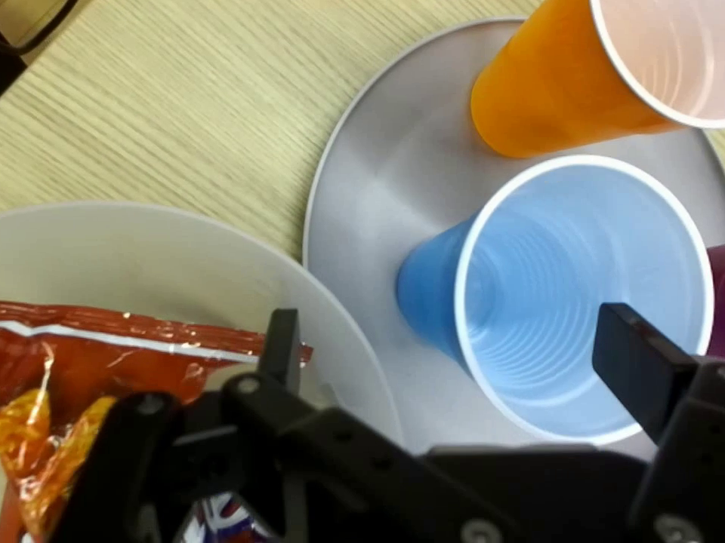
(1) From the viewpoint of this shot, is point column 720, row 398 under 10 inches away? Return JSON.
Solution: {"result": true}
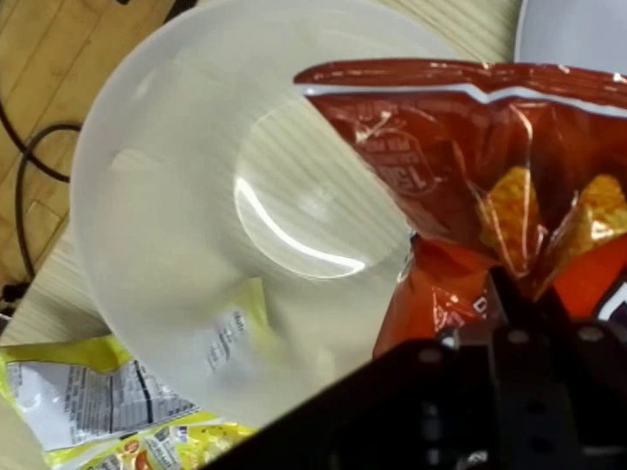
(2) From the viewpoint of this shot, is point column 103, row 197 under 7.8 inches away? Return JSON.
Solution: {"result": false}
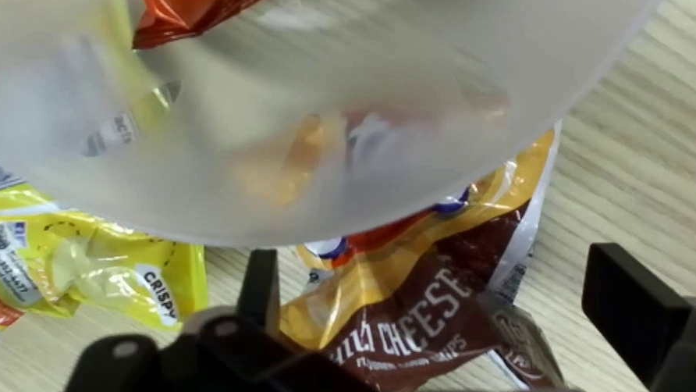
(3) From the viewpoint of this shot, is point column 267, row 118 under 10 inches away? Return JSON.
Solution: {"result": true}
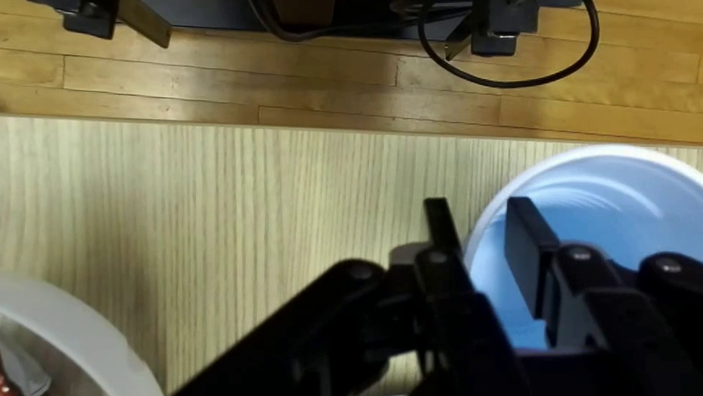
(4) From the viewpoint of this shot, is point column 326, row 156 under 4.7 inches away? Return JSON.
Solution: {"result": false}
